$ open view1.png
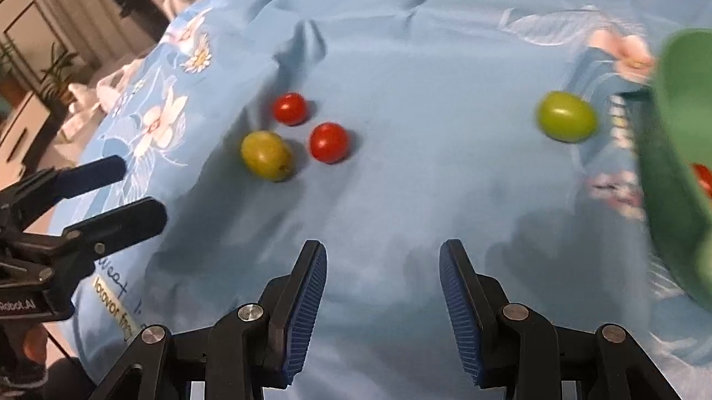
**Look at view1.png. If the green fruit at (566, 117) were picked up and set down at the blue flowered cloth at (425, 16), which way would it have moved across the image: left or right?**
left

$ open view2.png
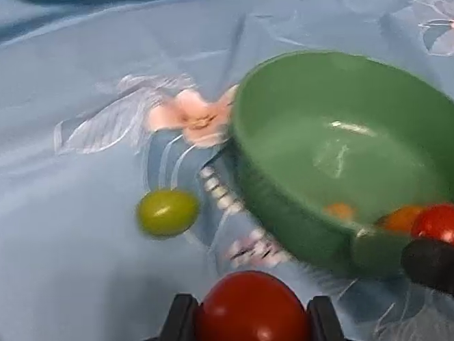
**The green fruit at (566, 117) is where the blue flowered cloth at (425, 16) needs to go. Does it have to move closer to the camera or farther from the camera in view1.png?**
closer

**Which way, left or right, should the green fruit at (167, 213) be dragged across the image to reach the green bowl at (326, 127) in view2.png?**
right

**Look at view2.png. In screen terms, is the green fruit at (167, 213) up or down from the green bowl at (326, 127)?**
down

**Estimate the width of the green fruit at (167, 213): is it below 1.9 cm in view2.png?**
no

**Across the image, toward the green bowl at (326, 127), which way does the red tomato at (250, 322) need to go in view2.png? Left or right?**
right

